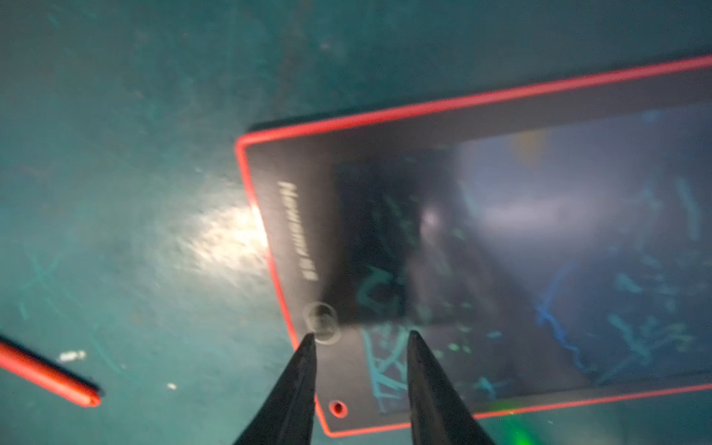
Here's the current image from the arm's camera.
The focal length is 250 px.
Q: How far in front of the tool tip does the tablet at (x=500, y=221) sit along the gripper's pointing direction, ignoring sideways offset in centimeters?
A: 2.0 centimeters
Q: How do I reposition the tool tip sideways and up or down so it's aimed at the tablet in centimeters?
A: 5.3 centimeters right / 4.2 centimeters up
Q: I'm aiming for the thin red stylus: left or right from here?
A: left
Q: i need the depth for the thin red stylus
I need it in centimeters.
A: 11.4 centimeters
